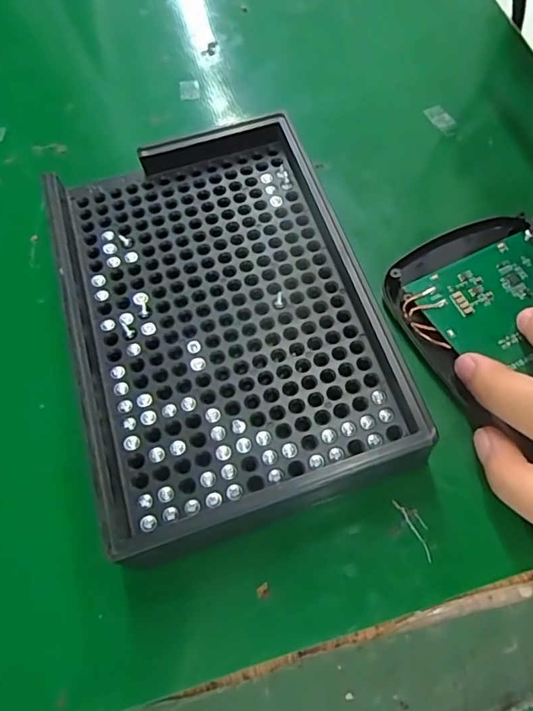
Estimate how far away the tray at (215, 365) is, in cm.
17.6
